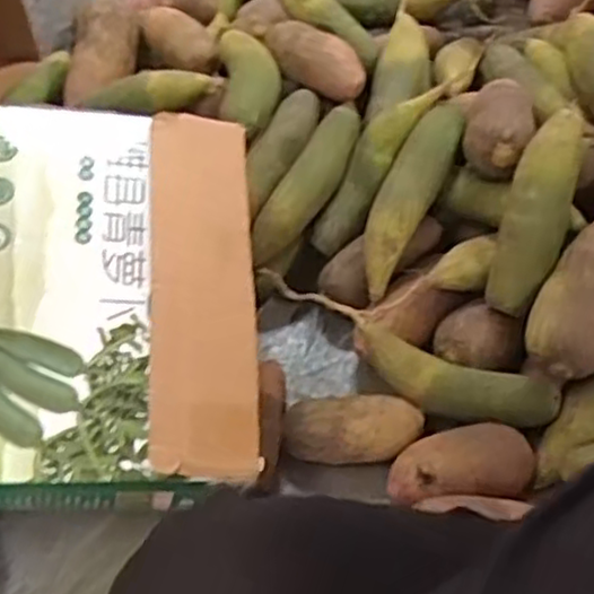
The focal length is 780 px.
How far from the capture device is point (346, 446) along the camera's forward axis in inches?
29.47

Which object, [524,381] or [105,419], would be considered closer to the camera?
[105,419]

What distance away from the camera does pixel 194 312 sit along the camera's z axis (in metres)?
0.69

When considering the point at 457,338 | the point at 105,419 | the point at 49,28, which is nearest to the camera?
the point at 105,419

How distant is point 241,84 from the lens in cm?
91.9

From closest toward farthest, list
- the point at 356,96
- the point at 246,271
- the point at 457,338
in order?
the point at 246,271 < the point at 457,338 < the point at 356,96

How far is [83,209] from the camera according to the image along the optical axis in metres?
0.70

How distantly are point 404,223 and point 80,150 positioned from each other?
12.94 inches

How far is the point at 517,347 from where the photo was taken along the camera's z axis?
78.6cm

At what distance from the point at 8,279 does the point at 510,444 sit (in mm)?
475

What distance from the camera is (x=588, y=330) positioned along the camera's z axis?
71.2cm

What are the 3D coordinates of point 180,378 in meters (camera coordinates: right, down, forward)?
(-0.099, 0.069, 0.656)

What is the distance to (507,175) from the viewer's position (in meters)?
0.82

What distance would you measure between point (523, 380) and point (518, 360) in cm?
2.9

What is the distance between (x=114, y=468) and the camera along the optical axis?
62.1 centimetres

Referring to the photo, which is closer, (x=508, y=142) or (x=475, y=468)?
(x=475, y=468)

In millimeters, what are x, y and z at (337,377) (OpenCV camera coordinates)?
(44, 89, 859)

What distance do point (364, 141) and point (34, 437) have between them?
476mm

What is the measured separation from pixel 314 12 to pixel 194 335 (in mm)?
513

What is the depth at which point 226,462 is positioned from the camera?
25.14 inches

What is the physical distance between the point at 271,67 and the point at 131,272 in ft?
1.18

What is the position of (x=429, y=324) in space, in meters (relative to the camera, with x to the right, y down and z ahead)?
(0.138, 0.029, 0.815)

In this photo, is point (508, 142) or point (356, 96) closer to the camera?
point (508, 142)
